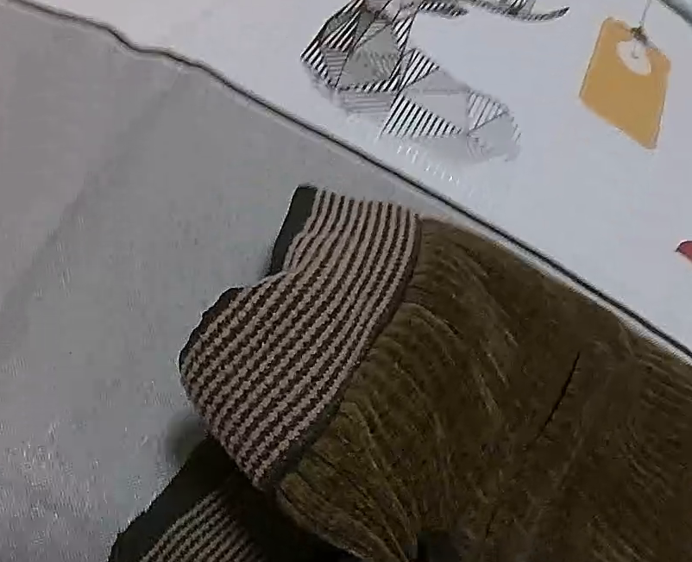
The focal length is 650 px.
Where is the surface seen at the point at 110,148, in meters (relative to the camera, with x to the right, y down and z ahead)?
(-0.103, -0.061, 0.266)

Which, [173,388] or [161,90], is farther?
[161,90]

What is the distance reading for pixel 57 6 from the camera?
0.296 metres

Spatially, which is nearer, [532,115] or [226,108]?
[226,108]

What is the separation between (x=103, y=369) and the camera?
223 mm

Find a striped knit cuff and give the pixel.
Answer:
(305, 340)

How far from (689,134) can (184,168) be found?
12.84 inches

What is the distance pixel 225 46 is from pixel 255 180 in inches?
3.37

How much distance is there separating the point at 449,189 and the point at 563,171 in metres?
0.075

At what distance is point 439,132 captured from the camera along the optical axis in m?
0.317

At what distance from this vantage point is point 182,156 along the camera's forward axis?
0.895 ft

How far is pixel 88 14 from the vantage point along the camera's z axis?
0.978 ft

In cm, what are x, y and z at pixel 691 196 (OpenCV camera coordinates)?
(21.2, -6.0, 35.6)

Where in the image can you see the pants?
(546,418)

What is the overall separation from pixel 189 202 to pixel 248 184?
0.088 feet

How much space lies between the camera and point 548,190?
1.051 ft

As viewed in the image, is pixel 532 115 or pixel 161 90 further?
pixel 532 115

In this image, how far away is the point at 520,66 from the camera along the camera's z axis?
35.9 centimetres

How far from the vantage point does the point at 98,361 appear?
0.224 meters
